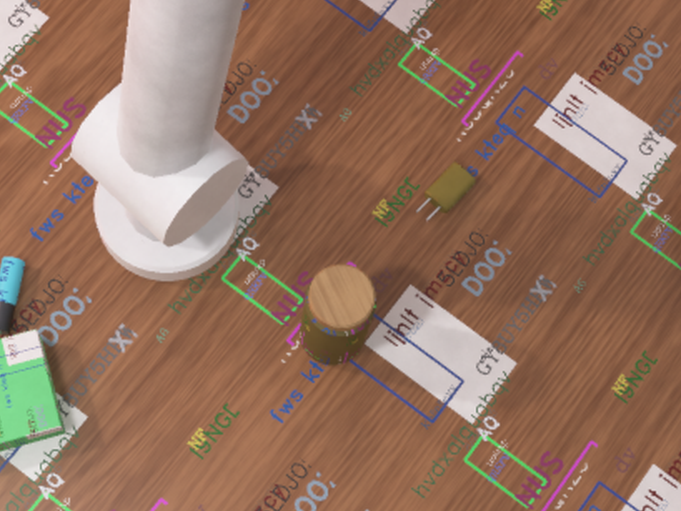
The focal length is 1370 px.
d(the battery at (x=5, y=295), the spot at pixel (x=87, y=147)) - 0.19 metres
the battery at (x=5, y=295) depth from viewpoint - 1.27 metres
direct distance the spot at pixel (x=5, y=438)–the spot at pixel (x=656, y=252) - 0.65 metres
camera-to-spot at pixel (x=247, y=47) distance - 1.38 metres
